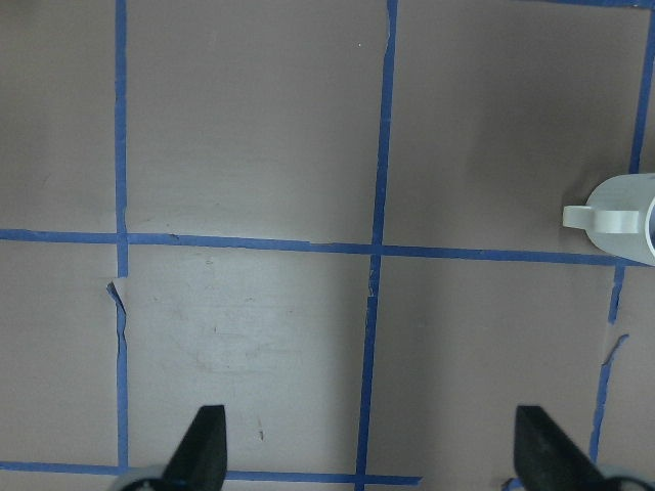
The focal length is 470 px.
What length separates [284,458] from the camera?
1.575 ft

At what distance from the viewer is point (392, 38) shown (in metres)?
0.429

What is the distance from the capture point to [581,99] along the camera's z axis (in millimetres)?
440

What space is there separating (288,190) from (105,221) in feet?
0.566

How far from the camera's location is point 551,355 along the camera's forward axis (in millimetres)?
473

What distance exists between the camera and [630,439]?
48.8 centimetres

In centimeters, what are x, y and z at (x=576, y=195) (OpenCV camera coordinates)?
(23.5, -4.9, 45.3)

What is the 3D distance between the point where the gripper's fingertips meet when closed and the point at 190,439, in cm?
6.1

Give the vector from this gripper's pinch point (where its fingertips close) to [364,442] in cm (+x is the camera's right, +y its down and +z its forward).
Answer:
(2.3, 14.0, 32.0)

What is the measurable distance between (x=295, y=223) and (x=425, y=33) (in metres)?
0.209

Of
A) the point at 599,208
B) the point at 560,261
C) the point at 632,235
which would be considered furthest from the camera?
the point at 560,261

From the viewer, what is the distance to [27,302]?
45.1 centimetres

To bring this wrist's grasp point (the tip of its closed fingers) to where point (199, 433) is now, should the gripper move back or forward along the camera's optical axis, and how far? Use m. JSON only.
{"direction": "back", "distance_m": 0.034}

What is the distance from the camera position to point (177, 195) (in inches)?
17.40

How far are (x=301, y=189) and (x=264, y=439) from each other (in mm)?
252

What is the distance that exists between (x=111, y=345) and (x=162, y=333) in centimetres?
5.1

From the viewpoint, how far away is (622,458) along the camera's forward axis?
0.491 metres

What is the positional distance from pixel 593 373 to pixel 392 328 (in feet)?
0.688

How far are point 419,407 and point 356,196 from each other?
22.0 cm

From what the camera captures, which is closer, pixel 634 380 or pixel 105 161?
pixel 105 161

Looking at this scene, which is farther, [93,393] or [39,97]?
[93,393]

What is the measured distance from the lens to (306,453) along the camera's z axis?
48.0 centimetres

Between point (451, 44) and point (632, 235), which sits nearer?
point (632, 235)

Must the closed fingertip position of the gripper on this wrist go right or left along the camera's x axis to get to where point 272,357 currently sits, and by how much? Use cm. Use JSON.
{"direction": "left", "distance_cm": 6.9}

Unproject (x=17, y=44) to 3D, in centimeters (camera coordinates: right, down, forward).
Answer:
(-27.8, -18.1, 42.0)

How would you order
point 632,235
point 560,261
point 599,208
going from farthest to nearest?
point 560,261, point 599,208, point 632,235

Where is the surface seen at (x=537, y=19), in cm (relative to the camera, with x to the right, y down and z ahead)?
(18.8, -20.7, 43.0)
